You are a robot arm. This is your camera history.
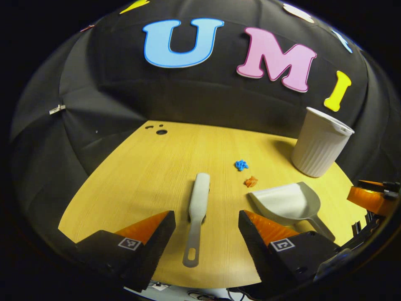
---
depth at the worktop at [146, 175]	37.3 centimeters
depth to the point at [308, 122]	34.3 centimeters
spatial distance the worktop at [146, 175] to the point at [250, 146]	43.1 centimeters
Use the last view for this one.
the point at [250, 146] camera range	55.4 centimeters
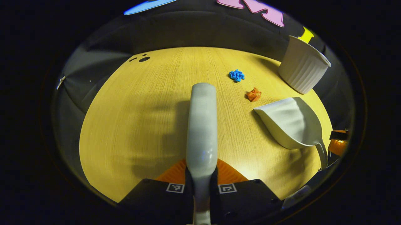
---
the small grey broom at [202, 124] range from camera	12.0 centimeters
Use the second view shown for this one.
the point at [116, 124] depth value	18.8 centimeters
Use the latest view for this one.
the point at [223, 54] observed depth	36.9 centimeters
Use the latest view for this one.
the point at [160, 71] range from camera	29.0 centimeters
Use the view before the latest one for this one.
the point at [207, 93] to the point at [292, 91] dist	40.7 centimeters
